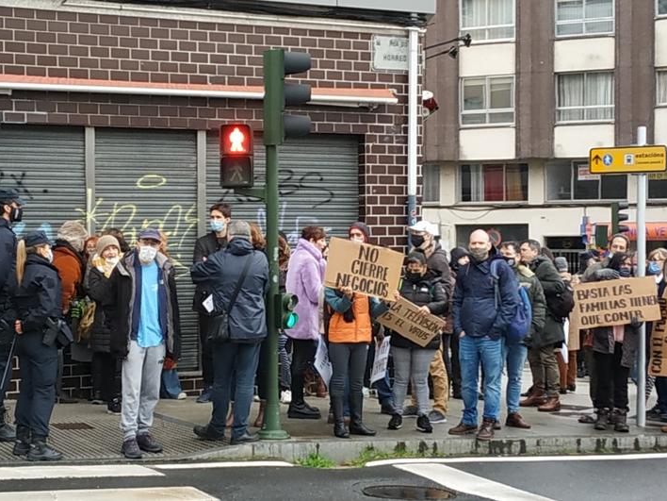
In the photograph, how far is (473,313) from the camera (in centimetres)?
1046

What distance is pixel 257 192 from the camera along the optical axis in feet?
32.9

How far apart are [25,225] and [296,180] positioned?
3308 millimetres

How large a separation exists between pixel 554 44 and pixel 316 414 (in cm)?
3071

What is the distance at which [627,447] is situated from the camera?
35.8ft

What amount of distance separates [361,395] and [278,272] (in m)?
1.40

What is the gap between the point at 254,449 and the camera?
374 inches

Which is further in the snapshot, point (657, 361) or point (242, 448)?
point (657, 361)

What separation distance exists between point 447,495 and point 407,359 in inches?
110

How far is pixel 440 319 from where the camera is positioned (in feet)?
35.2

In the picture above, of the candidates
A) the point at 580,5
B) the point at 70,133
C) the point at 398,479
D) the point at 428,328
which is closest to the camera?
the point at 398,479

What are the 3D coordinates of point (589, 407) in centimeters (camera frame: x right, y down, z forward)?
(302, 185, 1334)

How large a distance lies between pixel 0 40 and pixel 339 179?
172 inches

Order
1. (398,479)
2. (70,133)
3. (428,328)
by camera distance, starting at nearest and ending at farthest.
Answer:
1. (398,479)
2. (428,328)
3. (70,133)

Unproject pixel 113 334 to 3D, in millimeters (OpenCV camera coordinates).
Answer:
(-1839, 701, 9441)

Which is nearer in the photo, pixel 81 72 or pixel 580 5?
pixel 81 72

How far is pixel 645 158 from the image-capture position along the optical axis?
11.6 metres

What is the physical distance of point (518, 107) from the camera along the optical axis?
40.2 m

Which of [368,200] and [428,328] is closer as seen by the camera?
[428,328]

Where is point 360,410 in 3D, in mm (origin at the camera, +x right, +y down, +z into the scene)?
(248, 1478, 10423)

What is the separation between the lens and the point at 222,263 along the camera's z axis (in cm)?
968

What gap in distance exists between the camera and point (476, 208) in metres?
41.1

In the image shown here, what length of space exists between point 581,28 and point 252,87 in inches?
1122
